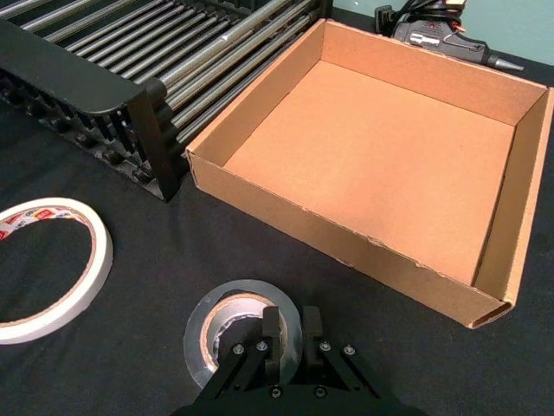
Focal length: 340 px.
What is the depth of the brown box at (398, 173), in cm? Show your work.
True span ≈ 20.2 cm
Edge pixels: (218, 117), (533, 215)
Apparent span = √((533 − 218)² + (215 − 117)²) = 330 px
Depth = focal length × true span ÷ apparent span = 340 × 20.2 ÷ 330 = 20.8 cm
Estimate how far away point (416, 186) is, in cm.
25.3
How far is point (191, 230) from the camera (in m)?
0.229
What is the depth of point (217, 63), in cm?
22.9
